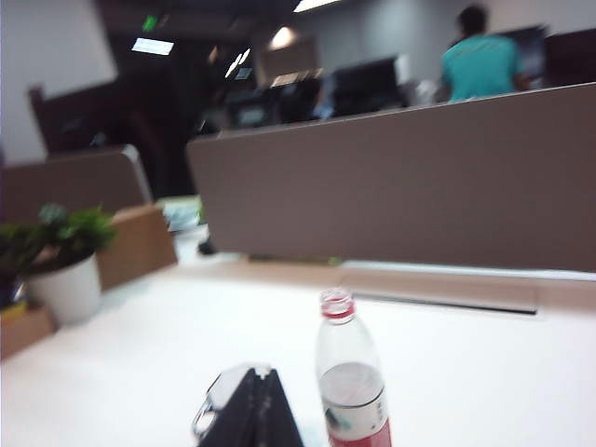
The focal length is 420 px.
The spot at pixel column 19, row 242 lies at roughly 39 inches from the camera.
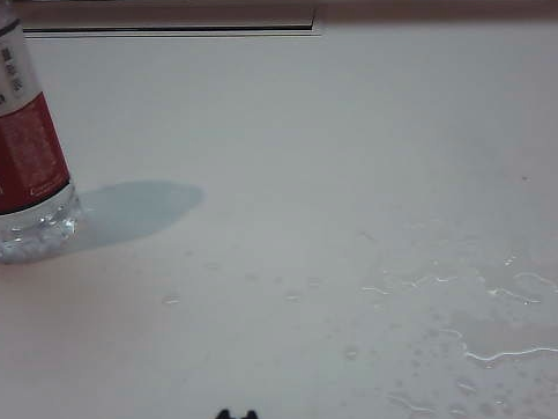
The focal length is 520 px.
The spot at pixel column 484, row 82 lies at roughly 19 inches from the camera.
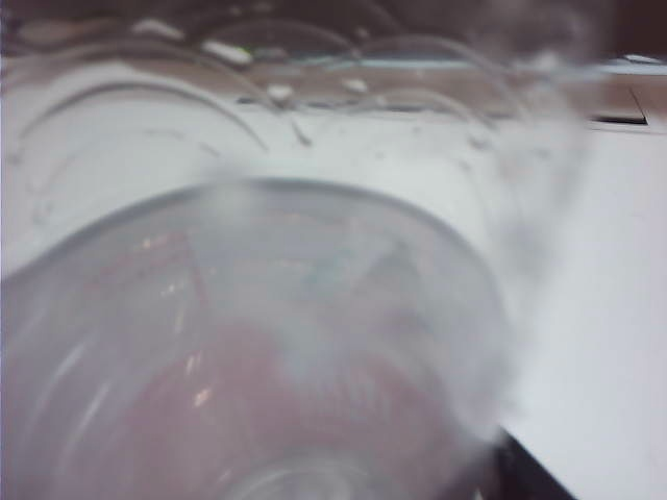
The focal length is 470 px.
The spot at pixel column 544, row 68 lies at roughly 20 inches from the camera.
